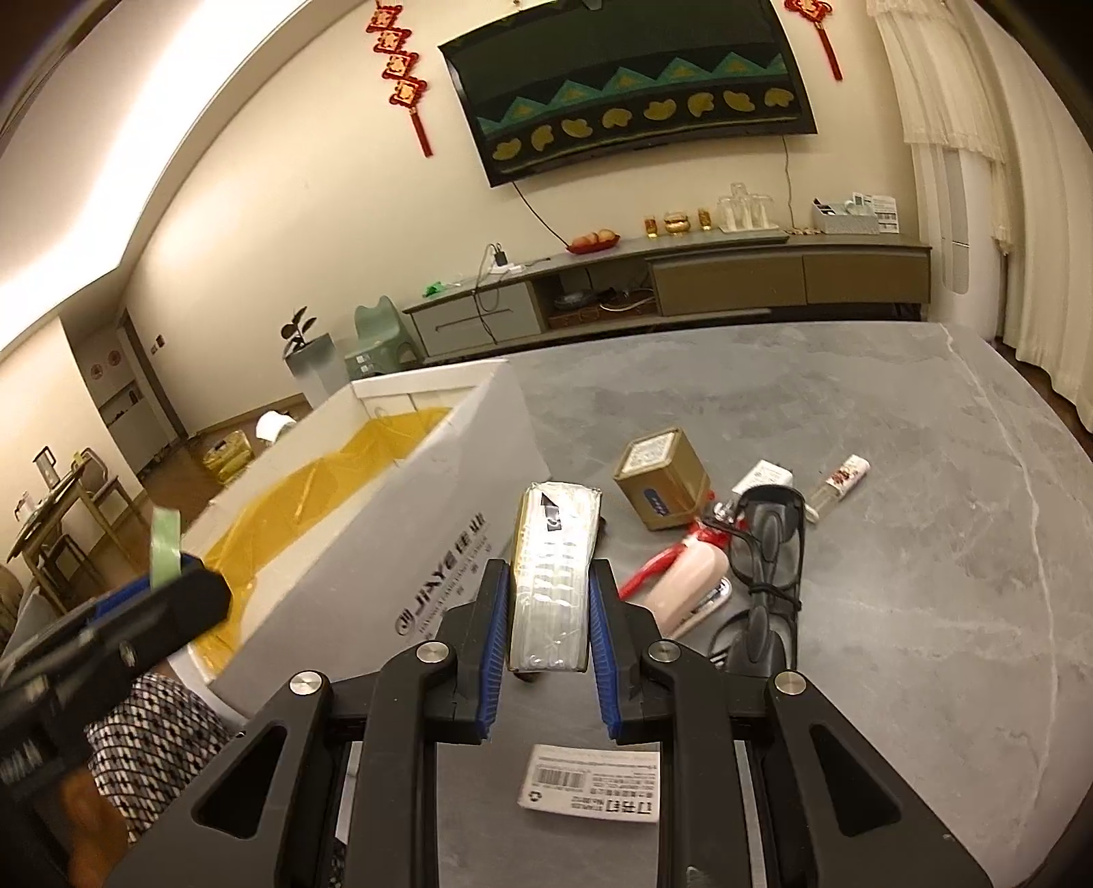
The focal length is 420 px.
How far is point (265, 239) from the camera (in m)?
2.08
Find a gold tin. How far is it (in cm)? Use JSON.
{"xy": [658, 490], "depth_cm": 27.5}
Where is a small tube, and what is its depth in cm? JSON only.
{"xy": [835, 481], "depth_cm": 26.3}
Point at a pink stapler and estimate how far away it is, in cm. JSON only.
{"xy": [689, 580], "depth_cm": 21.5}
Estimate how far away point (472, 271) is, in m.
1.93
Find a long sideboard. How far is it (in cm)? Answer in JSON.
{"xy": [669, 286], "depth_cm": 139.9}
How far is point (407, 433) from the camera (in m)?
0.44
